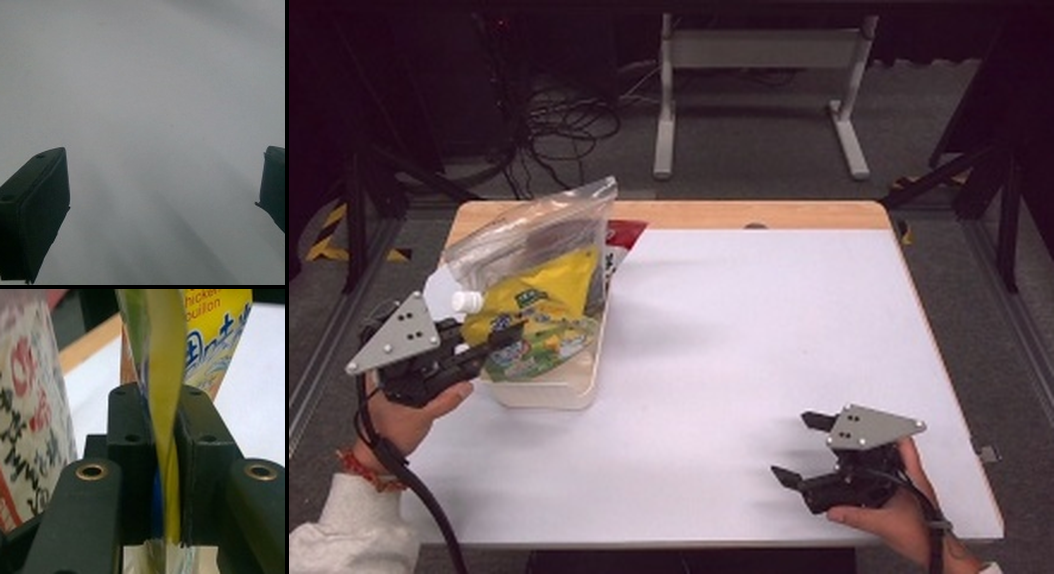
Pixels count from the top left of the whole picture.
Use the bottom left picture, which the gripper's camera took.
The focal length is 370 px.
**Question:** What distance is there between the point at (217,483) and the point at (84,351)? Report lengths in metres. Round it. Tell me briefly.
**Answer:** They're about 0.56 m apart.

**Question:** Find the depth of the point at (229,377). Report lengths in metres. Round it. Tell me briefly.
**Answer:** Close to 0.47 m.

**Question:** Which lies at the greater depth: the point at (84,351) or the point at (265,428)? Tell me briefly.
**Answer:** the point at (84,351)

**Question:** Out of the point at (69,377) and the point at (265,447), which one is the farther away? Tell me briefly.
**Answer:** The point at (69,377), I'd say.

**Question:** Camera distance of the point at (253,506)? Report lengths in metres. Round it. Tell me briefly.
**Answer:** Its depth is about 0.07 m.

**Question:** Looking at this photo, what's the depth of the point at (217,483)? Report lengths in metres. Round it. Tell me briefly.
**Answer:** It's roughly 0.08 m from the lens.

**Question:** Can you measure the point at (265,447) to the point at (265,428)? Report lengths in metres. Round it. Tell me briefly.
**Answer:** Around 0.03 m.

